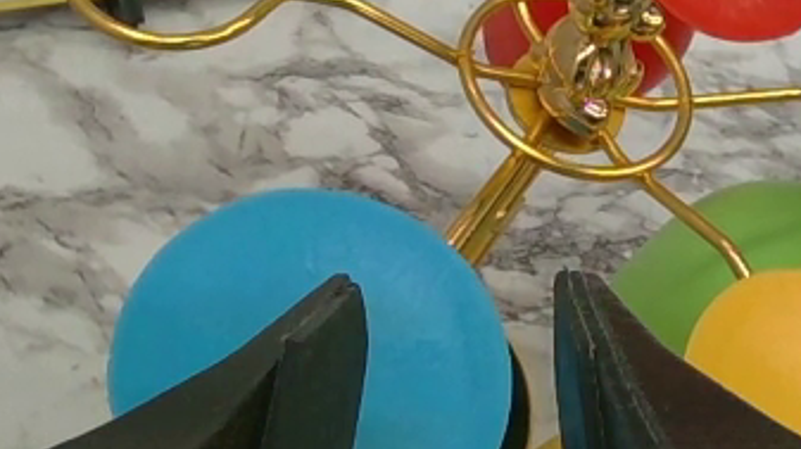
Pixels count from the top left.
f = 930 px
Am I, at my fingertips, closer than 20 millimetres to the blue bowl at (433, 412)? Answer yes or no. No.
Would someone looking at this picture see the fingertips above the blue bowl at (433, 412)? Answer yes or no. Yes.
